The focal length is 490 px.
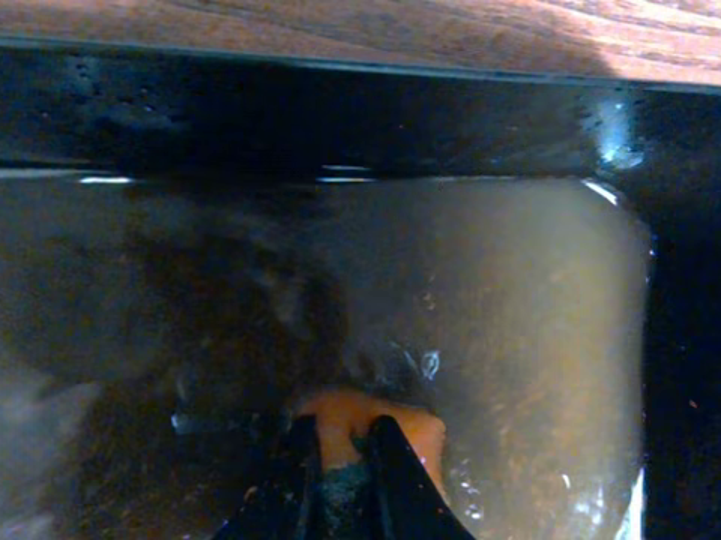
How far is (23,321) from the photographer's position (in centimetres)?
8.8

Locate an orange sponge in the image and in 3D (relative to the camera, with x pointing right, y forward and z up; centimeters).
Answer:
[362, 420], at (0.0, 9.4, -2.9)

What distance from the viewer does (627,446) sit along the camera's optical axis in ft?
0.387

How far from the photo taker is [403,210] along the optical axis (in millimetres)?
106

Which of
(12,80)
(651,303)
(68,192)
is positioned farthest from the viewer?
(651,303)

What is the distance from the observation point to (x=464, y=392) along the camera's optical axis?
0.109 meters

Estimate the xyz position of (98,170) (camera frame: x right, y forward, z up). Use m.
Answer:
(-0.050, 0.091, 0.019)

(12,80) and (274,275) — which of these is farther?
(274,275)

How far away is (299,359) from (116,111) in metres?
0.057

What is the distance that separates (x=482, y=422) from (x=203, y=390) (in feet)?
0.201

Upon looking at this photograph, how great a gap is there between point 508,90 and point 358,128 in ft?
0.081

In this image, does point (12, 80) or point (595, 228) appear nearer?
point (12, 80)

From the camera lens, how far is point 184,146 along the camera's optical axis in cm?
8.5

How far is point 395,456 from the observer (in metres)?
0.075

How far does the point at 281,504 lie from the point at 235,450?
0.040 m

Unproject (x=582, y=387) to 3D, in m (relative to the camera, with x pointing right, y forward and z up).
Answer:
(0.052, 0.116, -0.028)

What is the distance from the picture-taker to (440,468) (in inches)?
4.17

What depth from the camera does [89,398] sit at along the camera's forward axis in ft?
0.299
